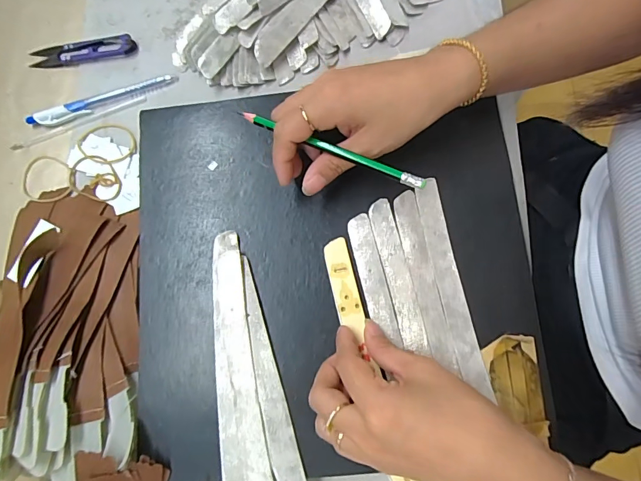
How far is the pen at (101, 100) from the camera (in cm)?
36.8
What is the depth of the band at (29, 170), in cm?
35.6
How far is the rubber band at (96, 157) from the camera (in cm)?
36.1
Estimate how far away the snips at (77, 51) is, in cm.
37.8
